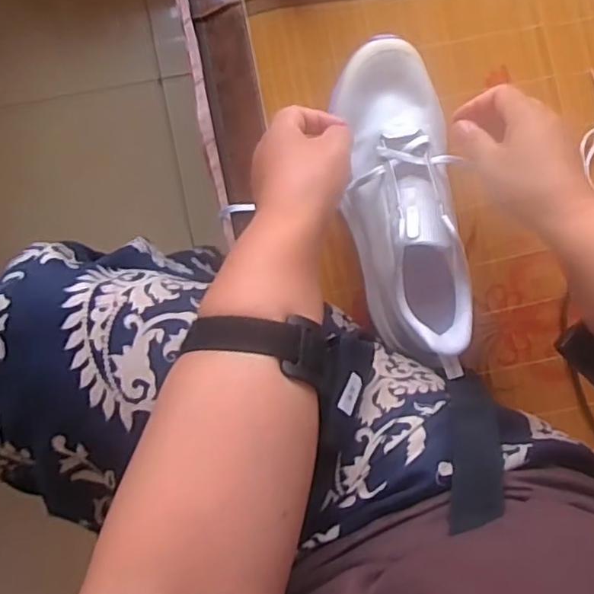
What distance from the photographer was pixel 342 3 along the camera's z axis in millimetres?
553

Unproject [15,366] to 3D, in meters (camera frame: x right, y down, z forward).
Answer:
(-0.162, 0.040, 0.386)

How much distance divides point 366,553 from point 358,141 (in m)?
0.31

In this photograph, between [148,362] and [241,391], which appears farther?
[148,362]

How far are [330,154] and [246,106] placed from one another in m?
0.20

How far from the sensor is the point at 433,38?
0.55 metres

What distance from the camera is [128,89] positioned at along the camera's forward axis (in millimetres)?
1510

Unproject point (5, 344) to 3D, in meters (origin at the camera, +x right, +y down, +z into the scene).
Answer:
(-0.169, 0.027, 0.388)

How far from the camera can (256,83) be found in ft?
1.85

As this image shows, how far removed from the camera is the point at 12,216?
1414 mm

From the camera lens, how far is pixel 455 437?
0.38m

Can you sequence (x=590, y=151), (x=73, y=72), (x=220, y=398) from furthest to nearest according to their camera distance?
(x=73, y=72)
(x=590, y=151)
(x=220, y=398)

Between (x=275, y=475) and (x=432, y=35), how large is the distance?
43.2cm

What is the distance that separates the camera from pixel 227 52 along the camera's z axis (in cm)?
57.2

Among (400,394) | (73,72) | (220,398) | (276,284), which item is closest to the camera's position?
(220,398)

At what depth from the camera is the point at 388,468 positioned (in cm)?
37.4

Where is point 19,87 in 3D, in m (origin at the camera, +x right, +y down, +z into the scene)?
(-0.582, -0.450, 1.381)

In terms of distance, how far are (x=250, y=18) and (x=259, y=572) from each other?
0.47 meters

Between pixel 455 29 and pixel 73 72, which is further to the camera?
pixel 73 72

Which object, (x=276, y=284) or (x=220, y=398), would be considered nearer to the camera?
(x=220, y=398)

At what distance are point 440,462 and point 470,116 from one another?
263 mm

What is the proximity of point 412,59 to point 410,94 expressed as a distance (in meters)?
0.03

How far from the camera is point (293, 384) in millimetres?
321
